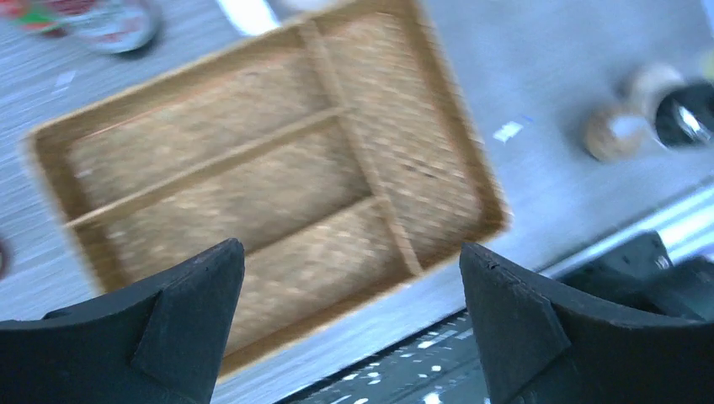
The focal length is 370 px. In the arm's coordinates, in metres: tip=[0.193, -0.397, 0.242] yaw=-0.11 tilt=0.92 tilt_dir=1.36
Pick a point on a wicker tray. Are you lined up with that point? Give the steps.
Wicker tray: at (293, 147)
Spot straight below the gripper: (325, 229)
Error right in the picture ~ -0.032 m
Error up in the picture ~ 0.083 m
Picture right, in the arm's axes = (cos(yaw), sin(yaw)) = (cos(-0.11), sin(-0.11)) = (0.994, -0.110)
Picture up, in the arm's axes = (-sin(yaw), cos(yaw)) = (0.110, 0.994)
Move = error right * picture right + error up * picture up = -0.032 * (0.994, -0.110) + 0.083 * (0.110, 0.994) = (-0.023, 0.086) m
Target = tip + move = (0.193, -0.397) + (-0.023, 0.086) = (0.170, -0.311) m
Length of the move = sqrt((-0.023)**2 + 0.086**2) = 0.089 m
Lined up (within 0.02 m)? 0.089 >= 0.02, so no
